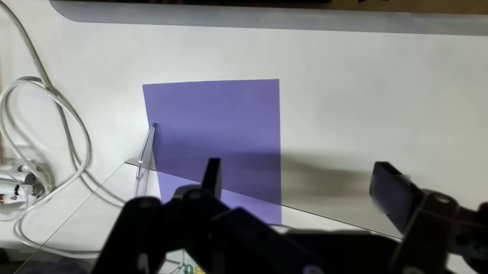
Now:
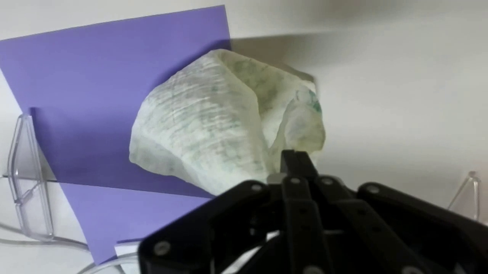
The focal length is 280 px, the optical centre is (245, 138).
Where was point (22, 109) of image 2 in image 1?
[149, 123]
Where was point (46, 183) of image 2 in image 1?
[149, 171]
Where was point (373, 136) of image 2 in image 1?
[364, 168]
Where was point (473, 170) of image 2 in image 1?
hidden
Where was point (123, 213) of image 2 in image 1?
hidden
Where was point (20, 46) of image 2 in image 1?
[160, 89]
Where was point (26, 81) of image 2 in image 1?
[157, 107]
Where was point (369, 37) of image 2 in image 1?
[364, 106]
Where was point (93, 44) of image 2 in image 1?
[199, 92]
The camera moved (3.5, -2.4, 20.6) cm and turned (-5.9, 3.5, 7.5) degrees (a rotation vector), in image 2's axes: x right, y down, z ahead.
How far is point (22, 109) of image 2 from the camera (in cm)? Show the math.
Same point in image 1: (149, 123)
Lens distortion: small
With the camera's turn undone = (149, 123) rotated by (5.9, -3.5, -7.5) degrees = (125, 107)
Shift in x = 125 - 22 = 103 px
Pixels from centre = 125 - 245 = -120 px
Depth = (focal length × move right - pixels from centre × move ahead) / shift = (280 × 3.5 - (-120) × 20.6) / 103 = (980 - (-2472)) / 103 = 3452 / 103 = 33.5 cm
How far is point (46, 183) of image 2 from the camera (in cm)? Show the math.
Same point in image 1: (149, 171)
Lens distortion: small
With the camera's turn undone = (149, 171) rotated by (5.9, -3.5, -7.5) degrees = (134, 156)
Shift in x = 134 - 46 = 88 px
Pixels from centre = 134 - 245 = -111 px
Depth = (focal length × move right - pixels from centre × move ahead) / shift = (280 × 3.5 - (-111) × 20.6) / 88 = (980 - (-2286.6)) / 88 = 3266.6 / 88 = 37.1 cm
